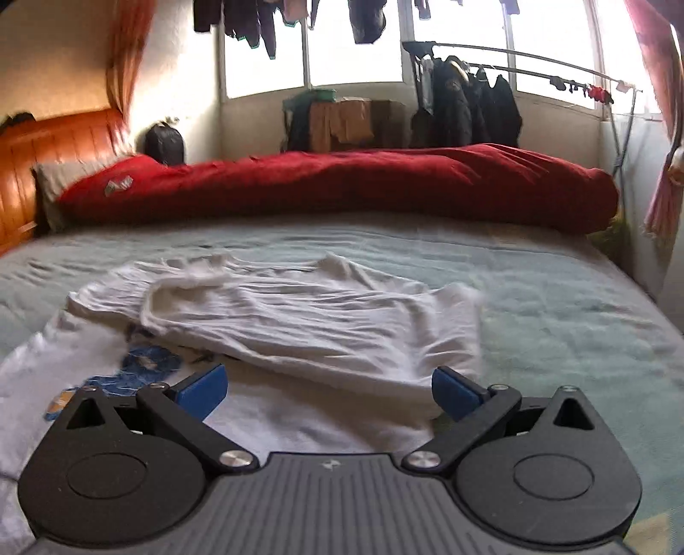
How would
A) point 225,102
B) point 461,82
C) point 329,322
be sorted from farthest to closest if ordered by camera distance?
1. point 225,102
2. point 461,82
3. point 329,322

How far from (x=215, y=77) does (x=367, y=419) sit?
298.7cm

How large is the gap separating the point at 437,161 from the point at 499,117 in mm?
1380

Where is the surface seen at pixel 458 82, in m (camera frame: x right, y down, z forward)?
(0.576, -0.945, 1.114)

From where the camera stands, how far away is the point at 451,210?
57.4 centimetres

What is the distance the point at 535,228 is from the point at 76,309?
0.78 metres

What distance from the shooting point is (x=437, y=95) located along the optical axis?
1.18 metres

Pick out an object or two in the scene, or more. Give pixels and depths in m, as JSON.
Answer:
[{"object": "long red duvet roll", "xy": [342, 188], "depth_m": 0.611}, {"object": "clothes rack", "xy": [470, 98], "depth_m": 1.221}, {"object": "pale green sheet", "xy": [556, 308], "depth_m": 0.283}]

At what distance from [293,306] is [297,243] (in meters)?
0.21

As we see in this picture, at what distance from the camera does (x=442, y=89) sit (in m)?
1.15

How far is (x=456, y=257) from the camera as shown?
1.355ft

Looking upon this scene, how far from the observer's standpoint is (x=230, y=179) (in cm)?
68.2

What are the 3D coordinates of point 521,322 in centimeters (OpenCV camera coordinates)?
(18.5, 2.8, 26.7)

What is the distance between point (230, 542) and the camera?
3.6 centimetres

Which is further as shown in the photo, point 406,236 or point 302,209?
point 302,209

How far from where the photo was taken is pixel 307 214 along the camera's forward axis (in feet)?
2.08

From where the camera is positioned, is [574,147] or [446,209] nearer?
[446,209]

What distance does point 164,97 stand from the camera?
5.598 ft
